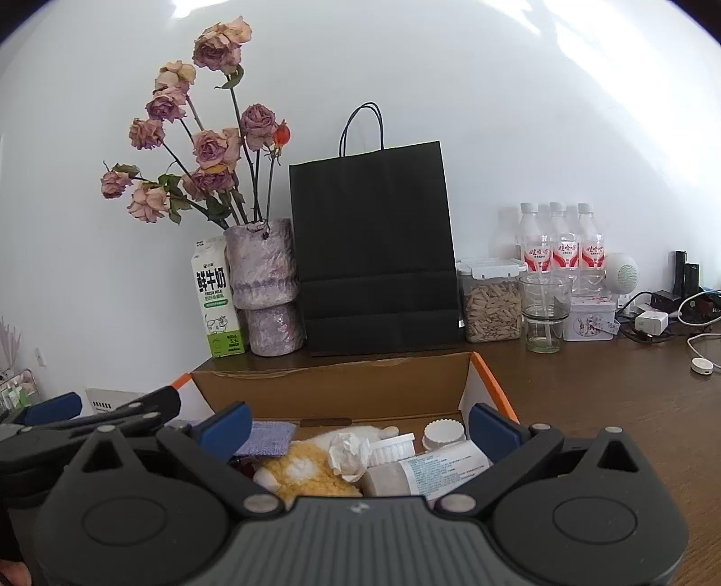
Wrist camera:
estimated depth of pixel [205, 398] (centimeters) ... 37.1
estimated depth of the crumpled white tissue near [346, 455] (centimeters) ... 19.8
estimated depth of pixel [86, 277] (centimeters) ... 75.8
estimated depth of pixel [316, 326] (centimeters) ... 55.5
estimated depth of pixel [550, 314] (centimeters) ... 44.7
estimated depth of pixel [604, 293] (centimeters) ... 51.1
